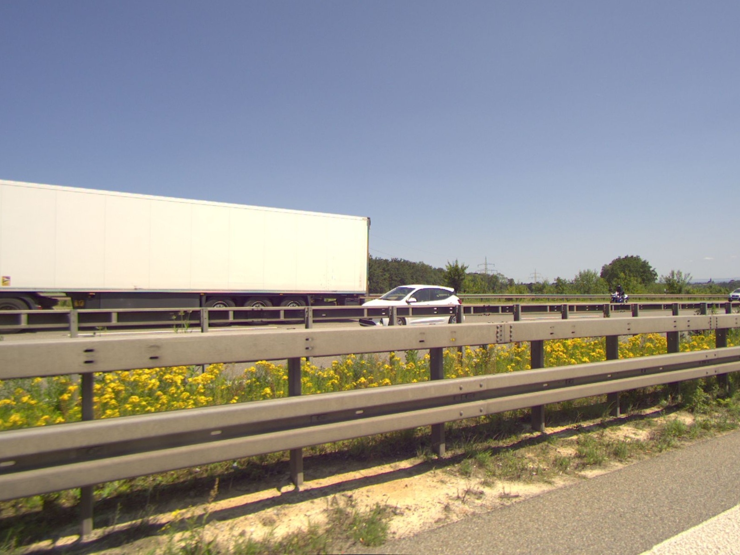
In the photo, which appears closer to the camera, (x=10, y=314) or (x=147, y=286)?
(x=10, y=314)

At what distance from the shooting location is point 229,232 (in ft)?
49.9

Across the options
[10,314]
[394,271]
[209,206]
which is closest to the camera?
[10,314]

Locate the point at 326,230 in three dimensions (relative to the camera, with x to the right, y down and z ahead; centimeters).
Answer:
(-163, -170, 1705)

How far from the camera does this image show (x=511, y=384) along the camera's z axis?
4018mm

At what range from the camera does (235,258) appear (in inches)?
603

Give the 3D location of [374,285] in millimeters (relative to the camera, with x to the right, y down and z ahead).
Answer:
(187, 312, 18164)

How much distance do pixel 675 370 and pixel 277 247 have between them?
12.9 meters

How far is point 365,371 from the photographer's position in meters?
5.99

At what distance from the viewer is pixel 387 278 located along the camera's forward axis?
18.5 m

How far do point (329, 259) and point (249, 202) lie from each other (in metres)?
3.51

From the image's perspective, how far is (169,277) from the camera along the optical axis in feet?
46.8

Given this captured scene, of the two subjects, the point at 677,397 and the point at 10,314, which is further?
the point at 677,397

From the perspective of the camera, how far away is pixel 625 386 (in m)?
4.89

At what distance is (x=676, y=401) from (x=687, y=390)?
18 centimetres

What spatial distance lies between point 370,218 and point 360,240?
3.21 ft

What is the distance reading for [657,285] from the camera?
55.9 meters

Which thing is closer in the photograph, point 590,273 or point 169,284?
point 169,284

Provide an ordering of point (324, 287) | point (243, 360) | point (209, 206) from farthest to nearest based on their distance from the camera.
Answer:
point (324, 287) → point (209, 206) → point (243, 360)

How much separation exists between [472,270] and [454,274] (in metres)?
3.24

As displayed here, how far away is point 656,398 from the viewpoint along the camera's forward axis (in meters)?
5.85

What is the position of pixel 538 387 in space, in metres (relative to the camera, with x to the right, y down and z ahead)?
(1.56, 0.99, 4.26)

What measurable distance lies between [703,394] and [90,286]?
47.5ft
